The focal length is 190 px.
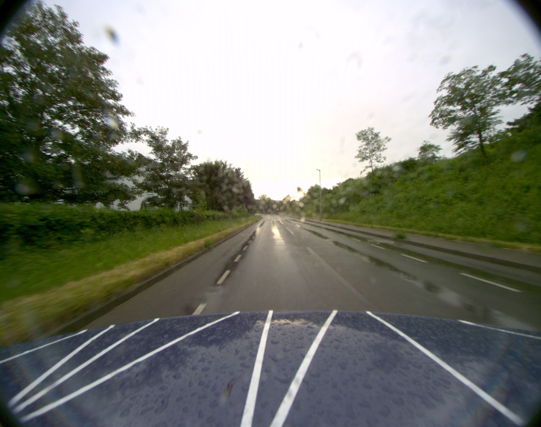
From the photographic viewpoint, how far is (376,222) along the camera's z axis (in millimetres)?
16033

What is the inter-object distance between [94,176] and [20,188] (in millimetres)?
2846

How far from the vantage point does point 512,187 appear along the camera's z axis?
29.3ft

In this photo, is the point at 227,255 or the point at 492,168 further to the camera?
the point at 492,168

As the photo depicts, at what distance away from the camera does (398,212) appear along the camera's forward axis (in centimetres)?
1472

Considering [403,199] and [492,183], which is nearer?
[492,183]

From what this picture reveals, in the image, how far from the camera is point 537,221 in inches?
265

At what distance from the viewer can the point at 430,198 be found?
521 inches

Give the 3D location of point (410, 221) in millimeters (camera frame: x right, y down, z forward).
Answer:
(9189, 356, 12544)

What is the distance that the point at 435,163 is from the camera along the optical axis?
2233cm

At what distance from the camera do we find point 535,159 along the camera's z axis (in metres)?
10.0

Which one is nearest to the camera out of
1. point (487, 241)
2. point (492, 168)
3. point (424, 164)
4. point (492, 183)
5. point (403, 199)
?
point (487, 241)

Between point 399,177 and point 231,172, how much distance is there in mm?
24636

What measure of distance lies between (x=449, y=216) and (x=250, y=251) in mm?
10969

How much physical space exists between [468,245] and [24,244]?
15088mm

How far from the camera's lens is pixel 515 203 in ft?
27.2

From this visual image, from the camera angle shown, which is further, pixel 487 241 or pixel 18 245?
pixel 487 241

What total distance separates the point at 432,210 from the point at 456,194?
1.43 meters

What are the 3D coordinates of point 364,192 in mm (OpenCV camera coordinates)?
(11873, -2931, 24354)

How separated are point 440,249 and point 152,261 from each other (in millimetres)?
9624

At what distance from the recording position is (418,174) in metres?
20.5

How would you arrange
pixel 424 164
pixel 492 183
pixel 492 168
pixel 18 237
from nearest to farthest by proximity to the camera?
pixel 18 237, pixel 492 183, pixel 492 168, pixel 424 164

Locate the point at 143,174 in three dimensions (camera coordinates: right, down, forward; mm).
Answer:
(-7819, -2506, 11560)
